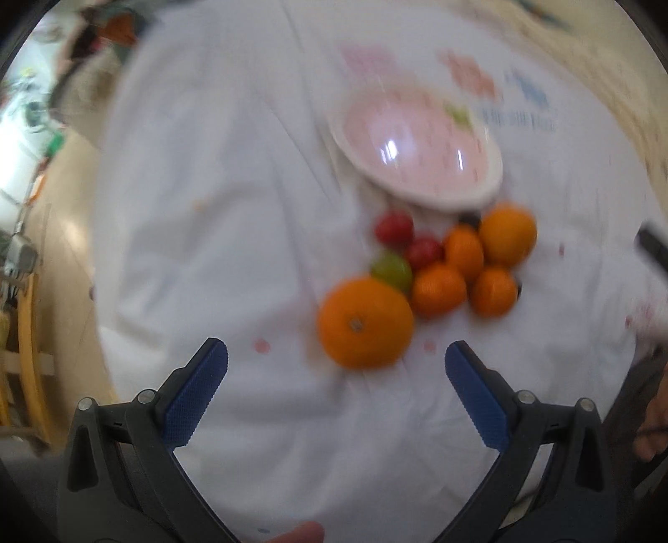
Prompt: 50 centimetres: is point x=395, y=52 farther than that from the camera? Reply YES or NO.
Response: NO

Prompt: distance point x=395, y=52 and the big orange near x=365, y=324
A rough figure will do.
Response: 42 centimetres

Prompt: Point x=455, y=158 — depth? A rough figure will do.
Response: 25 centimetres

